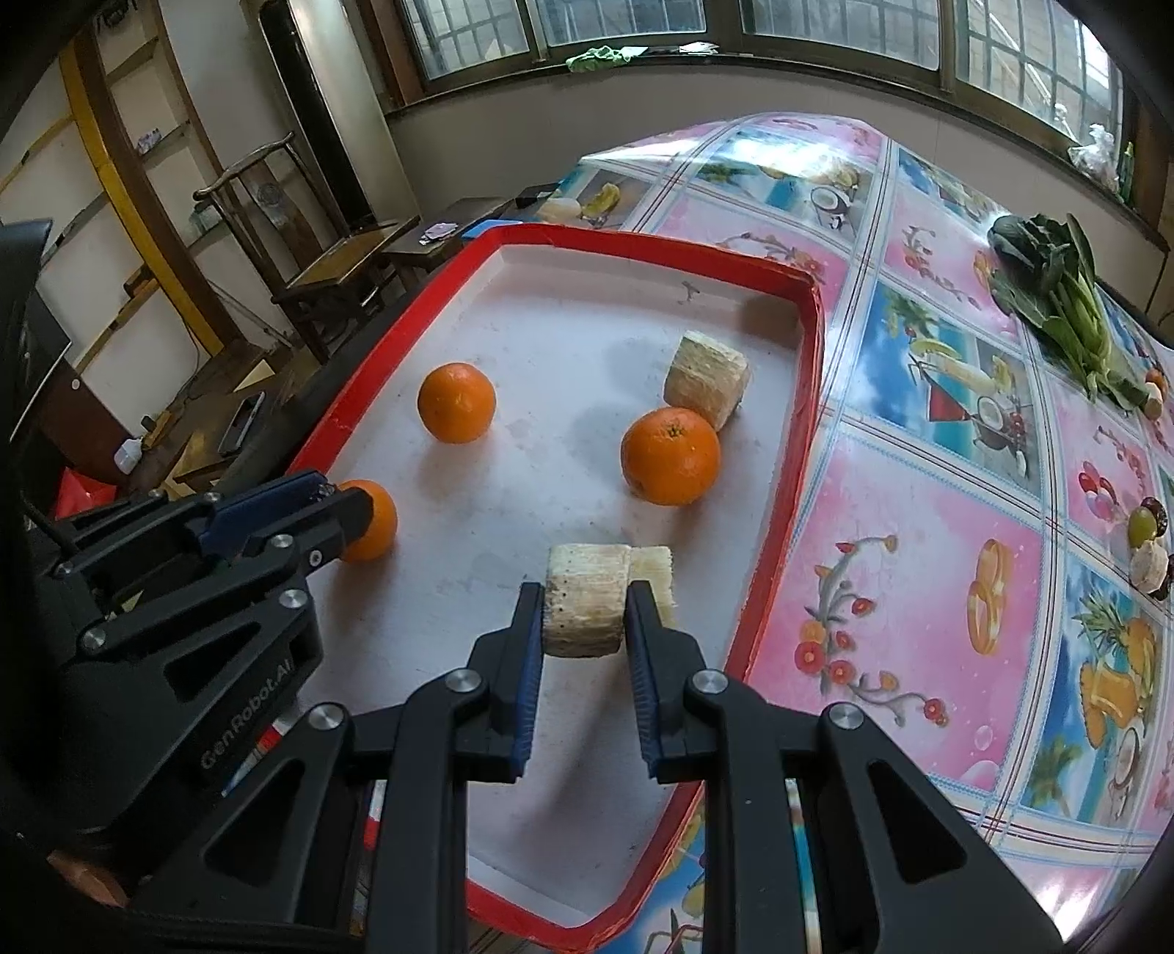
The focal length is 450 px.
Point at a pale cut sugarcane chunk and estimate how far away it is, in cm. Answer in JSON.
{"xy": [706, 379], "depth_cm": 15.5}
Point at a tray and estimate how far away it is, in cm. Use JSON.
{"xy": [572, 319], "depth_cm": 22.3}
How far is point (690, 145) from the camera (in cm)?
26.9
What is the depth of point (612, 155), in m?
0.27
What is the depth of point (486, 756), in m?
0.06
